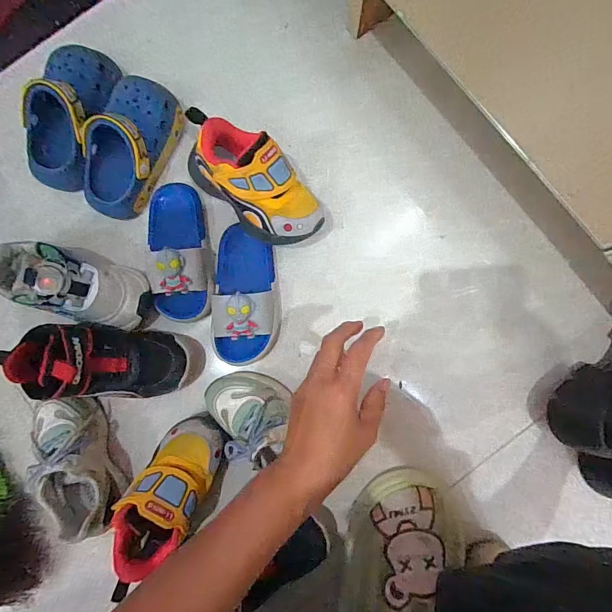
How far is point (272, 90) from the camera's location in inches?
20.13

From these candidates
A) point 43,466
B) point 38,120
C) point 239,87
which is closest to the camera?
point 43,466

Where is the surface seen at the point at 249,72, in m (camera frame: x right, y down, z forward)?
(-0.077, -0.314, 0.512)

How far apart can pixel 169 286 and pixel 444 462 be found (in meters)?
0.389

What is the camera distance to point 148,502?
15.09 inches

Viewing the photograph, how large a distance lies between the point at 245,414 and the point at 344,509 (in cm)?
17.1

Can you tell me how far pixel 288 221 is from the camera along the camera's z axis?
0.432 meters

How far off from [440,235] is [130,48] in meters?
0.470

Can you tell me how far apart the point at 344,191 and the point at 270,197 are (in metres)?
0.121

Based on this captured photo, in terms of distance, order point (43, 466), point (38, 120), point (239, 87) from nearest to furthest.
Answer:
point (43, 466), point (38, 120), point (239, 87)

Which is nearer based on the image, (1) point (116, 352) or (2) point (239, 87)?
(1) point (116, 352)

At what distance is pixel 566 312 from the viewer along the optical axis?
476 millimetres

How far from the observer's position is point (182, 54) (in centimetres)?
50.8

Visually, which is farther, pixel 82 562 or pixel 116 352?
pixel 82 562

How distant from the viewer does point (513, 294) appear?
1.577 ft

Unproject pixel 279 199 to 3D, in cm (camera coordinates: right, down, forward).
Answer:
(-3.0, -11.9, 42.5)

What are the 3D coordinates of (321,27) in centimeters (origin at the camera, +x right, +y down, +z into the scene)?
(2.1, -37.4, 51.0)

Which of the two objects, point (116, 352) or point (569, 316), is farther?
point (569, 316)

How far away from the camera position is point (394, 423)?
0.464m

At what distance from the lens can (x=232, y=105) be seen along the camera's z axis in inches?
19.79

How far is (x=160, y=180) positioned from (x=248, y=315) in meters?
0.224

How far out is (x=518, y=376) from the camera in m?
0.480

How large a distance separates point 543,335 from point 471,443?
0.162 meters
